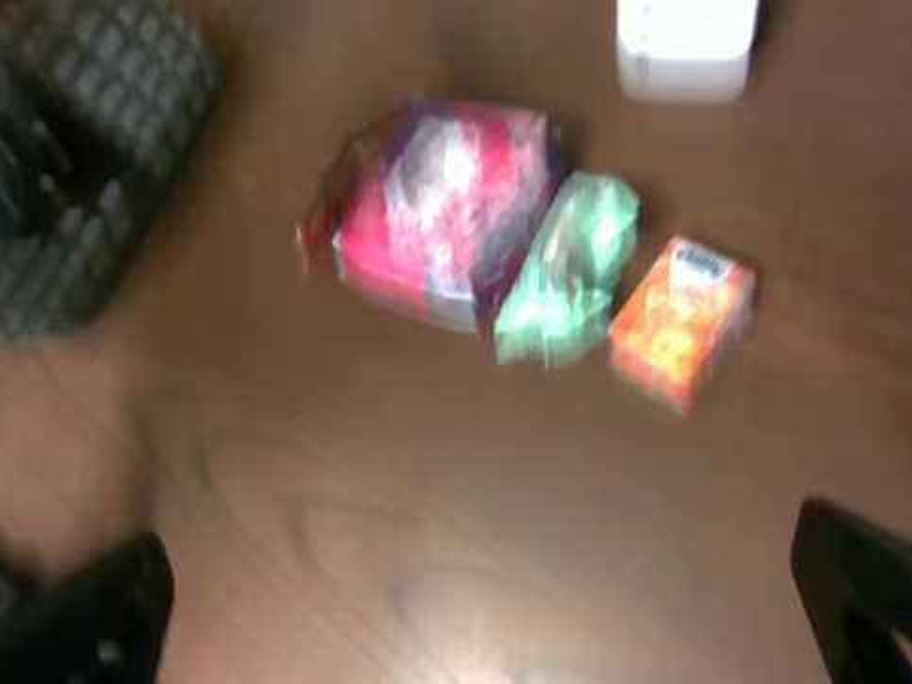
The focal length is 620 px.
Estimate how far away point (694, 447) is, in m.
0.36
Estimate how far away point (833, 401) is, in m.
0.34
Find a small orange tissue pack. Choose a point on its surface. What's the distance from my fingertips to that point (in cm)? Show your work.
Where the fingertips would meet: pixel (462, 565), depth: about 9.5 cm
Small orange tissue pack: pixel (683, 320), depth: about 35.4 cm
Forward = object depth - fingertip depth = 35.4 - 9.5 = 25.9 cm
Right of the fingertips: about 12.6 cm
Down from the fingertips: about -4.6 cm
Distance = sqrt(forward^2 + right^2 + down^2) = sqrt(25.9^2 + 12.6^2 + (-4.6)^2) = 29.2 cm
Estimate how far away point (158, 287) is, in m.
0.58
